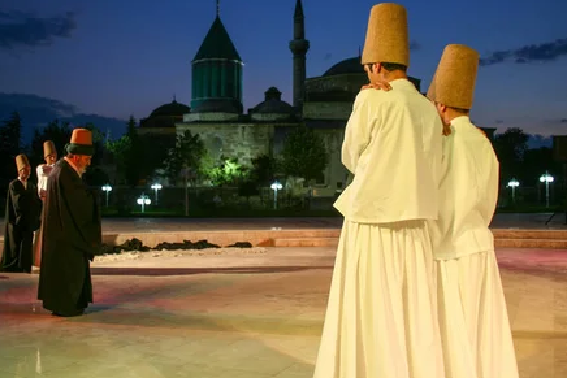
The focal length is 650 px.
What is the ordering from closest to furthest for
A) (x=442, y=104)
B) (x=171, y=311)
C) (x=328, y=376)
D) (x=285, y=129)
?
(x=328, y=376), (x=442, y=104), (x=171, y=311), (x=285, y=129)

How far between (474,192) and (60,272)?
4.70 metres

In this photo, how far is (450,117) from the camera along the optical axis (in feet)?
13.1

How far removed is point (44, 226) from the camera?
7132mm

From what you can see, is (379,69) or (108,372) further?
(108,372)

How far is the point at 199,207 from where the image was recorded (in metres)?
45.2

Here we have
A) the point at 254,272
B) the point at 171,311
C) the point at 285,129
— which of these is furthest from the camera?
the point at 285,129

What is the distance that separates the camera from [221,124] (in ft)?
225

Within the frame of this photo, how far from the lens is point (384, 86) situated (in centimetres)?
333

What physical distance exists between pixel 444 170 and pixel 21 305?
5.46m

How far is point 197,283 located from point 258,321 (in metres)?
3.10

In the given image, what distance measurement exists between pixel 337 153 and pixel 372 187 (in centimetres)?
6277

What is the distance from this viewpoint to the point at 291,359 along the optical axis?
507 cm

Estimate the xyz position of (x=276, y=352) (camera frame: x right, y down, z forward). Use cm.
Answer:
(-6, 131, 527)

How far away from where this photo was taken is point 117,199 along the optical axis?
52.7m

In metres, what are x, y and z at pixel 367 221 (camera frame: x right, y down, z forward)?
(0.41, 0.16, 3.20)

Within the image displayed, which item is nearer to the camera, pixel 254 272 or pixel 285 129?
pixel 254 272

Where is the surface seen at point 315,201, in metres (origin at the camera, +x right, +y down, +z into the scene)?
(2.19, 0.89, 45.39)

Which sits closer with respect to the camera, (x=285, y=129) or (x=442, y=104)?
(x=442, y=104)

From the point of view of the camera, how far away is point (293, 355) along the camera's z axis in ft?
17.1

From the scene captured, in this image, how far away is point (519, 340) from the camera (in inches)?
230

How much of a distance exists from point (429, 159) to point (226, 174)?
61.0 meters

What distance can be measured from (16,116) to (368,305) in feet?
234
